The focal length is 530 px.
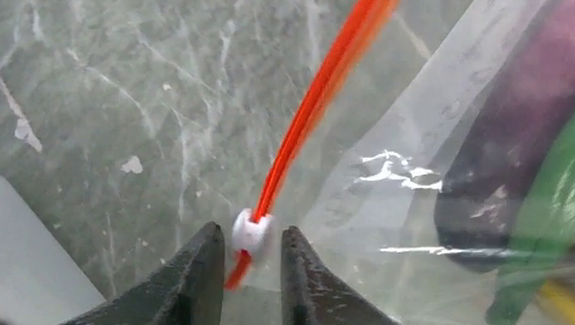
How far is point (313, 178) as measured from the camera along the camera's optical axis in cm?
30.8

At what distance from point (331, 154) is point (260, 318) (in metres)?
0.105

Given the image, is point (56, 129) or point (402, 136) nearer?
point (402, 136)

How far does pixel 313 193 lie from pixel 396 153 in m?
0.053

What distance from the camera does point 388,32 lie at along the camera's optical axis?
0.307 m

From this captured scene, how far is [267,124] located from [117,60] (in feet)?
0.353

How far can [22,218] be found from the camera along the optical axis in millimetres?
301

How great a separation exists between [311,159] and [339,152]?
1.7 centimetres

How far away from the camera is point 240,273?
0.308 metres

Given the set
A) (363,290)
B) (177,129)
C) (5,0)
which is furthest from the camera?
(5,0)

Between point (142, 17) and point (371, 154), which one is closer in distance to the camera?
point (371, 154)

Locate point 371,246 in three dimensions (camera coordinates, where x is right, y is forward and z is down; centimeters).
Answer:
(4.8, 29.7, 4.8)

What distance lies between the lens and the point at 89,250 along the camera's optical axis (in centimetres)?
32.4

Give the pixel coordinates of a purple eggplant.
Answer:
(562, 84)

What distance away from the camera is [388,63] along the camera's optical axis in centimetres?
30.7

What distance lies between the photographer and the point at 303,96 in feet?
1.024

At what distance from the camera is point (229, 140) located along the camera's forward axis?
0.317 metres

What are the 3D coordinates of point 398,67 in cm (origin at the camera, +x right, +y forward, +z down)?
(6.4, 30.6, -5.5)
